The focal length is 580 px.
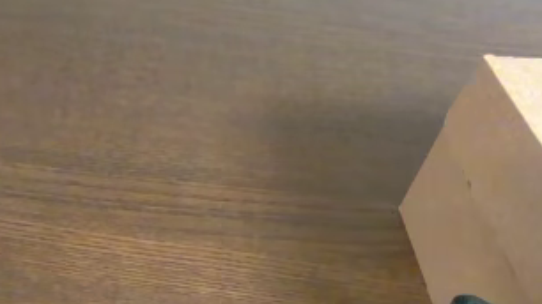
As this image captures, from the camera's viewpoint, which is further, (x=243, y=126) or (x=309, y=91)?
(x=309, y=91)

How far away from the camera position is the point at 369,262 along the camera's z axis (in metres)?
0.28

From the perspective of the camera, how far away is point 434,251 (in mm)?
274

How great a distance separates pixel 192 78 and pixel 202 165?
0.236 ft

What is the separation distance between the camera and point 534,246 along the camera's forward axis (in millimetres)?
217

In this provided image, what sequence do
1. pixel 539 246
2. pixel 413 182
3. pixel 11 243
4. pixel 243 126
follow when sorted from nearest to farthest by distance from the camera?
pixel 539 246
pixel 11 243
pixel 413 182
pixel 243 126

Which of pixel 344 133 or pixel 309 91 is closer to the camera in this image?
pixel 344 133

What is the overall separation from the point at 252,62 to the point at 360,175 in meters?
0.11

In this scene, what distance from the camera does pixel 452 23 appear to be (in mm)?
441

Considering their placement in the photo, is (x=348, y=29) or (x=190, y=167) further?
(x=348, y=29)

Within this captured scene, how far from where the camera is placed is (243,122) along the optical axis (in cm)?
33.3

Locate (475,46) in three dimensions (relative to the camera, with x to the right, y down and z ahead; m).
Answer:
(0.138, -0.074, 0.424)

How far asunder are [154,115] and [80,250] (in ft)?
0.32

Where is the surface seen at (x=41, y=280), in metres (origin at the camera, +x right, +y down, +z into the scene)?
(-0.101, 0.057, 0.244)

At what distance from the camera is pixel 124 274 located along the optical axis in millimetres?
253

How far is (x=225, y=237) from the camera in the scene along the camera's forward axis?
27.7 centimetres

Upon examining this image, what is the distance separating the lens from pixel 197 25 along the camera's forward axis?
0.40m

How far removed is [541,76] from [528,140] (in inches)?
1.27

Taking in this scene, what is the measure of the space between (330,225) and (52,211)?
13.6 cm

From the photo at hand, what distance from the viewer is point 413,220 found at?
0.29 meters

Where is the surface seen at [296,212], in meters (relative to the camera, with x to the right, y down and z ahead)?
(0.011, 0.030, 0.295)

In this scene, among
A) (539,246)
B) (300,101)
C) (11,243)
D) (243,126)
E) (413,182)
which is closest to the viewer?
(539,246)

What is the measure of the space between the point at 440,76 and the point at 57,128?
24.4 cm
